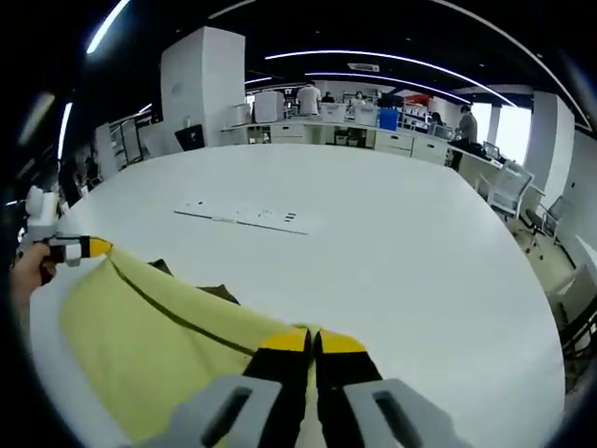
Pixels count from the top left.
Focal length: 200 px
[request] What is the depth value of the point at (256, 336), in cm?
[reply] 12.3 cm
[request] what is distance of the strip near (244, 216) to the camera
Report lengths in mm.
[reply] 310 mm
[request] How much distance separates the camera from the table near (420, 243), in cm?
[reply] 25.1 cm
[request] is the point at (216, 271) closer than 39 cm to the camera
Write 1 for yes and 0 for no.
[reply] 1
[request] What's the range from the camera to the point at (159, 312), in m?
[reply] 0.149 m
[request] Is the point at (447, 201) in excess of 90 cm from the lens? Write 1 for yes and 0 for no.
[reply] 0
